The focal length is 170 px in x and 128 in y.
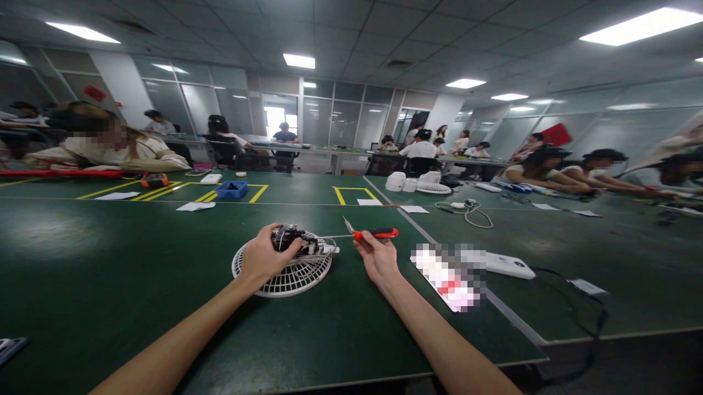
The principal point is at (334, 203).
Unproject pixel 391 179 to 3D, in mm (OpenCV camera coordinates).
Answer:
(333, -189, 1012)

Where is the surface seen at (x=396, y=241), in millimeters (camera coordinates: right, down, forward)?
(185, 151, 520)

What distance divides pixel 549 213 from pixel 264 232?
1408 millimetres

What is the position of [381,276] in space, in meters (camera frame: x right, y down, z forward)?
(0.084, 0.174, 0.314)

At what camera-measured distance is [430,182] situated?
1030mm

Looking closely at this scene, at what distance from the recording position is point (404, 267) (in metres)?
0.417

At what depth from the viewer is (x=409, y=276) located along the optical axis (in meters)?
0.396

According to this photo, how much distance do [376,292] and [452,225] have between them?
489 millimetres

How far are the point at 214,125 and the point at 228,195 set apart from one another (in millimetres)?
2199

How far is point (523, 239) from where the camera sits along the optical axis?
0.617 metres

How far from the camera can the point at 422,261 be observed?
0.412 meters

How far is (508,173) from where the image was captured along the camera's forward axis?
1.751 m

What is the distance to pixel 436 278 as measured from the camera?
1.277 ft

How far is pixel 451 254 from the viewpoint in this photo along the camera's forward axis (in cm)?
46.3

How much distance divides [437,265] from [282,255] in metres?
0.338

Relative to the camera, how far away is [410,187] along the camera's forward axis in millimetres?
1029
